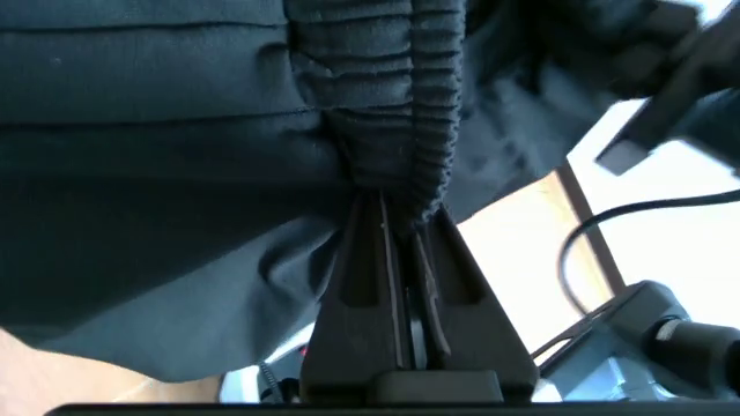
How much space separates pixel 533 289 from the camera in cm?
148.5

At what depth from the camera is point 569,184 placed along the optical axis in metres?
1.620

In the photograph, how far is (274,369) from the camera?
0.926 metres

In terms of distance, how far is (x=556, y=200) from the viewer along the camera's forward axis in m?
1.614

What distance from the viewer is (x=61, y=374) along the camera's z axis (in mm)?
1020

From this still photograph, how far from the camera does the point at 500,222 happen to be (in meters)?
1.505

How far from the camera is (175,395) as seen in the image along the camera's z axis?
1.060 m
